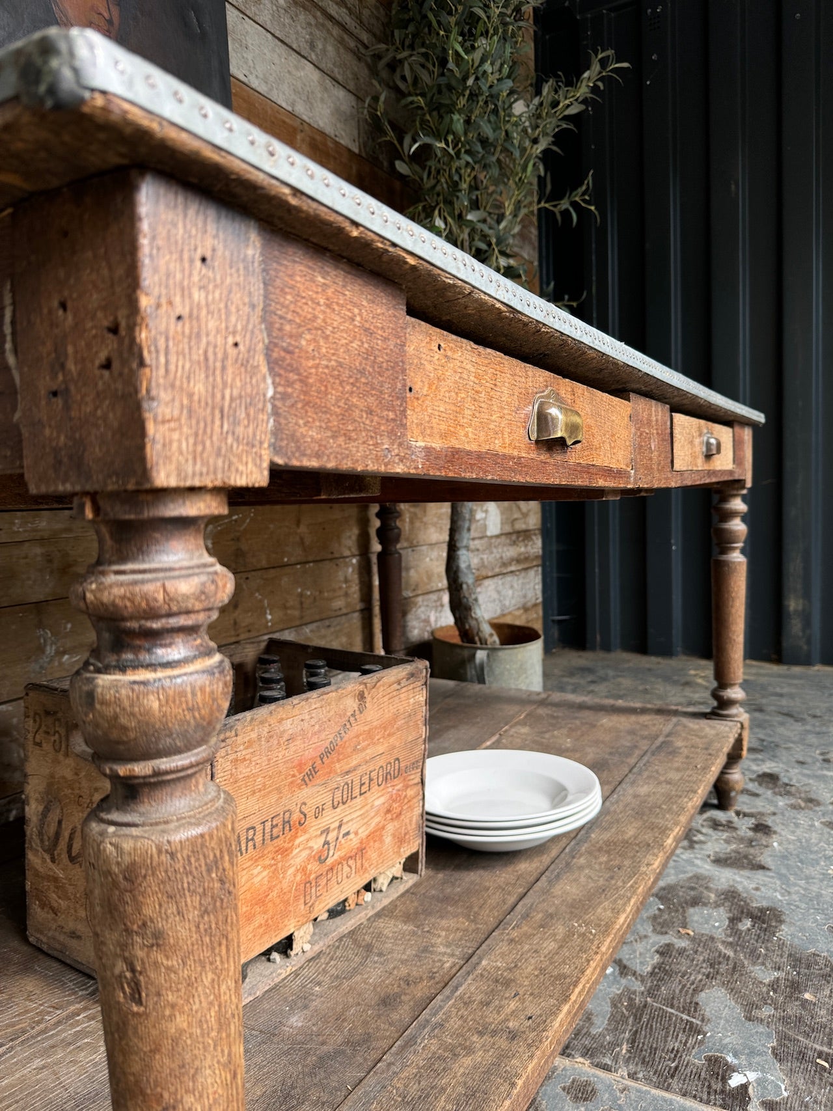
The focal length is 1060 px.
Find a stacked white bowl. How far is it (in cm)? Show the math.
Pixel: (507, 798)
Edge pixels: (425, 800), (601, 796)
Size in the image = √((601 − 425)² + (800 − 796)²) = 176 px
Real size ≈ 23.9 cm
Distance = focal length × real size ÷ size in the image = 1060 × 23.9 ÷ 176 = 143.9 cm
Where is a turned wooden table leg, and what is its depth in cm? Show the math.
Pixel: (729, 631)
Edge pixels: (729, 482), (731, 809)
Size in the image = √((731 − 729)² + (809 − 482)²) = 327 px
Real size ≈ 57.2 cm
Distance = focal length × real size ÷ size in the image = 1060 × 57.2 ÷ 327 = 185.4 cm
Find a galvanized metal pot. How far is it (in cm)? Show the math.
Pixel: (491, 660)
Edge pixels: (433, 655), (542, 660)
Size in the image = √((542 − 433)² + (660 − 655)²) = 109 px
Real size ≈ 23.9 cm
Distance = focal length × real size ÷ size in the image = 1060 × 23.9 ÷ 109 = 232.4 cm
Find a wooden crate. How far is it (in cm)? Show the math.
Pixel: (279, 789)
Edge pixels: (26, 849), (422, 759)
Size in the image = √((422 − 26)² + (849 − 759)²) = 406 px
Real size ≈ 41.8 cm
Distance = focal length × real size ÷ size in the image = 1060 × 41.8 ÷ 406 = 109.1 cm
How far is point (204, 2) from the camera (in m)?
1.756
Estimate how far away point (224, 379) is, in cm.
74.1
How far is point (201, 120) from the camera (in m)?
0.700
